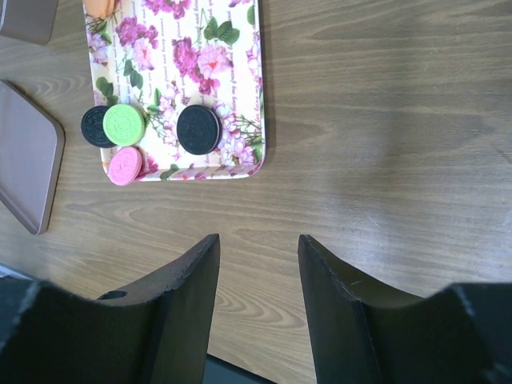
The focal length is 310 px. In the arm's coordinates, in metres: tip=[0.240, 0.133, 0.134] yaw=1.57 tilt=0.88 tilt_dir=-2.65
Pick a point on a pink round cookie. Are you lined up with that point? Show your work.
Pink round cookie: pixel (125, 166)
Spot straight below the gripper: (332, 195)
Offset right in the image: about -0.222 m
Offset up in the image: about 0.021 m
Image right, in the arm's axes = (cos(yaw), sin(yaw)) = (cos(1.57), sin(1.57)) = (0.001, 1.000)
Image up, in the arm's axes = (-sin(yaw), cos(yaw)) = (-1.000, 0.001)
Move = offset right * image right + offset up * image up = -0.222 * (0.001, 1.000) + 0.021 * (-1.000, 0.001) = (-0.021, -0.222) m
Goal = tip + move = (0.240, 0.133) + (-0.021, -0.222) = (0.219, -0.089) m
Distance to move = sqrt((-0.021)^2 + (-0.222)^2) = 0.223 m
Lined up (within 0.02 m)? 0.223 >= 0.02, so no
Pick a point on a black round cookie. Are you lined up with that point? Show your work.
Black round cookie: pixel (198, 127)
Spot straight below the gripper: (332, 195)
Offset right in the image: about -0.121 m
Offset up in the image: about 0.058 m
Image right, in the arm's axes = (cos(yaw), sin(yaw)) = (cos(1.57), sin(1.57)) = (0.001, 1.000)
Image up, in the arm's axes = (-sin(yaw), cos(yaw)) = (-1.000, 0.001)
Move = offset right * image right + offset up * image up = -0.121 * (0.001, 1.000) + 0.058 * (-1.000, 0.001) = (-0.058, -0.121) m
Goal = tip + move = (0.240, 0.133) + (-0.058, -0.121) = (0.182, 0.012) m
Distance to move = sqrt((-0.058)^2 + (-0.121)^2) = 0.134 m
Lined up (within 0.02 m)? 0.134 >= 0.02, so no
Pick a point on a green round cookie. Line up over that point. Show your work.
Green round cookie: pixel (123, 122)
Spot straight below the gripper: (332, 195)
Offset right in the image: about -0.219 m
Offset up in the image: about 0.067 m
Image right, in the arm's axes = (cos(yaw), sin(yaw)) = (cos(1.57), sin(1.57)) = (0.001, 1.000)
Image up, in the arm's axes = (-sin(yaw), cos(yaw)) = (-1.000, 0.001)
Move = offset right * image right + offset up * image up = -0.219 * (0.001, 1.000) + 0.067 * (-1.000, 0.001) = (-0.067, -0.219) m
Goal = tip + move = (0.240, 0.133) + (-0.067, -0.219) = (0.173, -0.086) m
Distance to move = sqrt((-0.067)^2 + (-0.219)^2) = 0.229 m
Lined up before the move (within 0.02 m)? 0.229 >= 0.02, so no
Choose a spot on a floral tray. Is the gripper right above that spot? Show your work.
Floral tray: pixel (166, 56)
Spot straight below the gripper: (332, 195)
Offset right in the image: about -0.168 m
Offset up in the image: about 0.129 m
Image right, in the arm's axes = (cos(yaw), sin(yaw)) = (cos(1.57), sin(1.57)) = (0.001, 1.000)
Image up, in the arm's axes = (-sin(yaw), cos(yaw)) = (-1.000, 0.001)
Move = offset right * image right + offset up * image up = -0.168 * (0.001, 1.000) + 0.129 * (-1.000, 0.001) = (-0.129, -0.168) m
Goal = tip + move = (0.240, 0.133) + (-0.129, -0.168) = (0.111, -0.035) m
Distance to move = sqrt((-0.129)^2 + (-0.168)^2) = 0.212 m
Lined up (within 0.02 m)? 0.212 >= 0.02, so no
